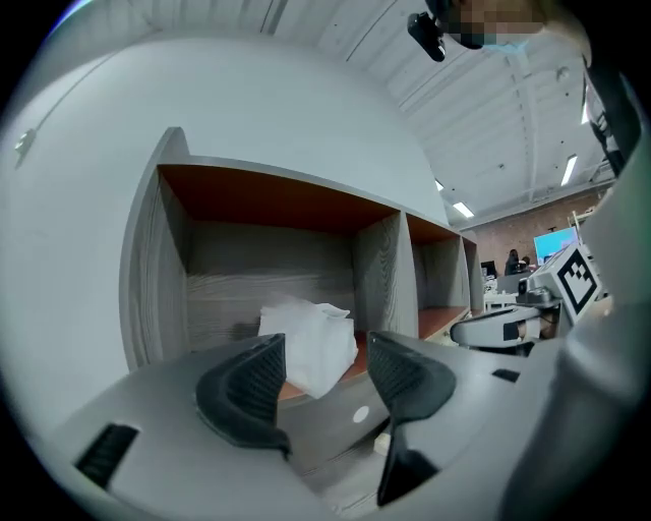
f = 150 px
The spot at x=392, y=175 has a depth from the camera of 467 millimetres.
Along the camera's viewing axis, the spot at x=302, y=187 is 152 millimetres out.
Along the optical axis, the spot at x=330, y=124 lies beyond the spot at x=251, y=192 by 223 millimetres.
